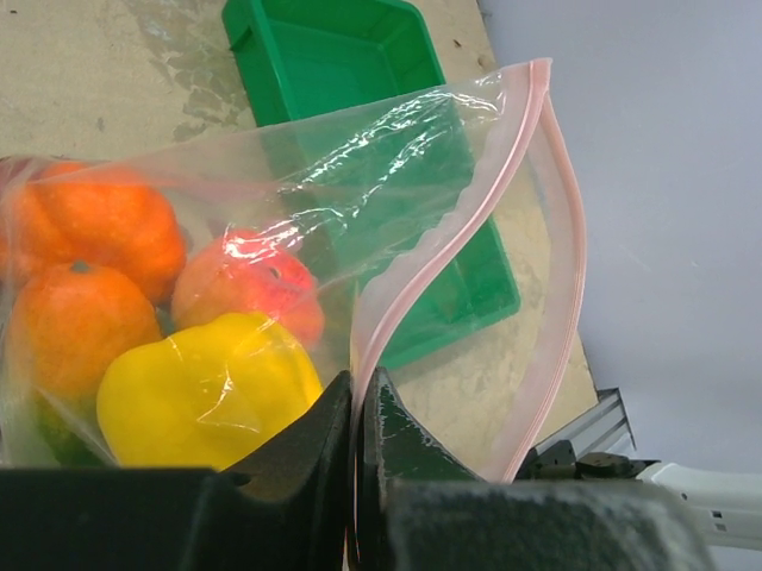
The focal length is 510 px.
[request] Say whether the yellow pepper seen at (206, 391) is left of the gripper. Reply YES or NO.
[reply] YES
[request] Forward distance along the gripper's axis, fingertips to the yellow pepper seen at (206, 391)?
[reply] 1.6 centimetres or so.
